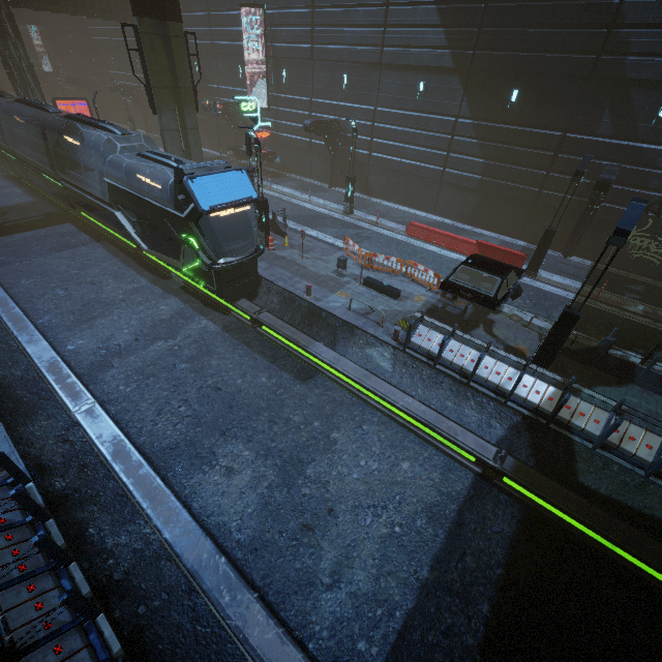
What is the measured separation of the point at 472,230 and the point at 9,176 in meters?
38.2

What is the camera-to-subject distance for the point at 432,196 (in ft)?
77.2

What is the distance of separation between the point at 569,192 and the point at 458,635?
21.1 meters

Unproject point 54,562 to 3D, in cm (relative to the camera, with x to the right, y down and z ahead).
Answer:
(-511, 427, 611)

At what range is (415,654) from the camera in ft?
21.4

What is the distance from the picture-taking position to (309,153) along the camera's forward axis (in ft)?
93.7

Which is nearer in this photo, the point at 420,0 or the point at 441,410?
the point at 441,410

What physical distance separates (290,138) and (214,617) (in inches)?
1248

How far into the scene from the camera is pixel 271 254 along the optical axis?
17375 mm

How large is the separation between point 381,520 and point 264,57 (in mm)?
33771

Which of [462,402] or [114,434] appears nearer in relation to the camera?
[114,434]

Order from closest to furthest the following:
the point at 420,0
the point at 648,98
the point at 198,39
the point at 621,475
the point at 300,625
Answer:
the point at 300,625
the point at 621,475
the point at 648,98
the point at 420,0
the point at 198,39

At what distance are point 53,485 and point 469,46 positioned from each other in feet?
86.4

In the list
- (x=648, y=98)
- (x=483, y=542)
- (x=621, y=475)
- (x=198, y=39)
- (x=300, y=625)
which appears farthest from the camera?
(x=198, y=39)

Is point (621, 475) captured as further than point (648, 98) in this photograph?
No

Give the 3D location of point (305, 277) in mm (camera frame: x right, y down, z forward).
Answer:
(-1203, -2530, 15719)

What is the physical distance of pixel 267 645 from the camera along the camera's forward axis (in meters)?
5.95

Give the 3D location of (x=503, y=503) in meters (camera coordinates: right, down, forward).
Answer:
(4.67, 4.67, 8.97)

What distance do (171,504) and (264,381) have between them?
490 cm

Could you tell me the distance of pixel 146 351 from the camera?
12719 mm

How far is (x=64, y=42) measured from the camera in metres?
46.0

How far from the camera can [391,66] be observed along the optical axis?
21469 mm

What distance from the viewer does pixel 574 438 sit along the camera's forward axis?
942 centimetres
